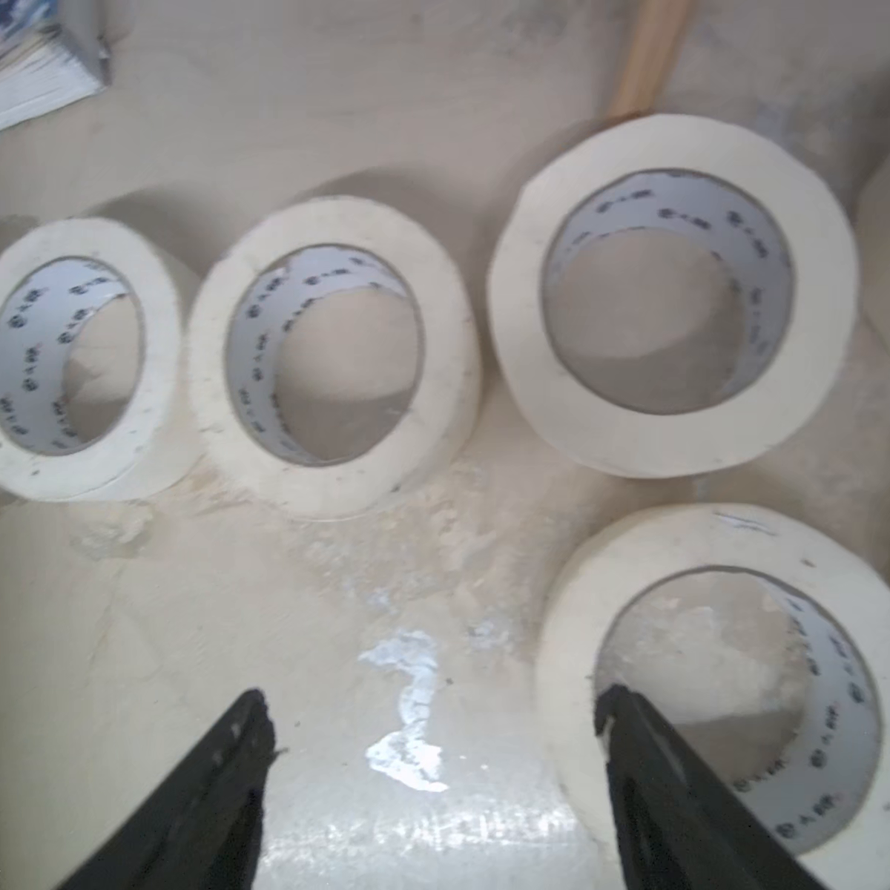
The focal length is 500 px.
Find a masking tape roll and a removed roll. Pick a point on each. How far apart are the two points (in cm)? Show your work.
Masking tape roll: at (80, 264), depth: about 22.0 cm
Removed roll: at (332, 245), depth: about 19.4 cm
Difference across the image: about 11.7 cm
Depth difference = 22.0 - 19.4 = 2.6 cm
Total distance = sqrt(difference across the image^2 + depth difference^2) = sqrt(11.7^2 + 2.6^2) = 12.0 cm
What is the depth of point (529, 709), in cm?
19.9
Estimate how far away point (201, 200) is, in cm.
25.0
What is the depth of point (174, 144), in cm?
25.6
